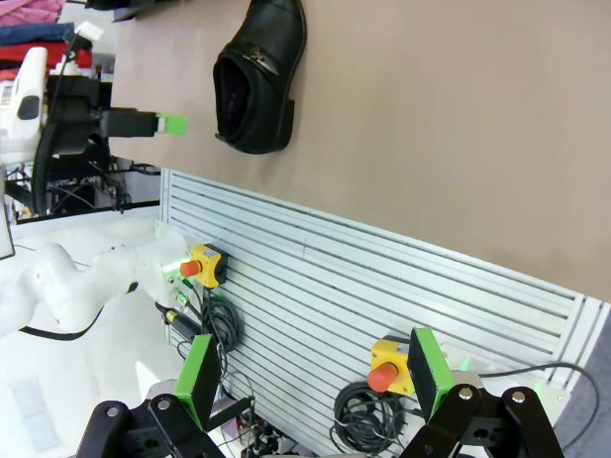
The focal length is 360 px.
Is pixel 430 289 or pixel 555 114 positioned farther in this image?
pixel 430 289

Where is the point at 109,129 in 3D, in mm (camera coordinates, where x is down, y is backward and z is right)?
(-117, -367, -229)

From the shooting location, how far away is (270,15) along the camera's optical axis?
1.385 feet

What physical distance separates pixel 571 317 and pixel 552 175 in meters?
0.246

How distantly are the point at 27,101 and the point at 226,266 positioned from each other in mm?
626

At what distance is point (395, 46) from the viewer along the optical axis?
37.6cm

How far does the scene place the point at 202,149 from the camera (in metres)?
0.613

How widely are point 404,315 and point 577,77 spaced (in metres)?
0.443

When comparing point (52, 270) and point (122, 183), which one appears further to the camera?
point (122, 183)

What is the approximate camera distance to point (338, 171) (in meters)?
0.453

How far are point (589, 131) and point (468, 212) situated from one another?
160 millimetres

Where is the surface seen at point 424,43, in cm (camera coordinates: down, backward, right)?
(-21.0, -35.5, 13.3)

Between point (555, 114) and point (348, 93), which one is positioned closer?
point (555, 114)

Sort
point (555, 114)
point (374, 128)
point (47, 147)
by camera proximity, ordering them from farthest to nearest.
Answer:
point (374, 128) > point (47, 147) > point (555, 114)

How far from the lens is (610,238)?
0.266 meters

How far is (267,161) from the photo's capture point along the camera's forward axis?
524 mm

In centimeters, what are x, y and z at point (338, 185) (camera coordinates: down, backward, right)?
(-5.5, -45.6, 4.2)

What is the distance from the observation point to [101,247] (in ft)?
3.421

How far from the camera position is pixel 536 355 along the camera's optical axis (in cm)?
43.9

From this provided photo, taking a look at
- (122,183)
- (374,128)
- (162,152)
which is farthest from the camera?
(122,183)

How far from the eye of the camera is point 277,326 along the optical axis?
0.764m

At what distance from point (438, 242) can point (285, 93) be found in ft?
0.875

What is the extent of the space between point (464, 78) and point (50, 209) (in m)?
3.466
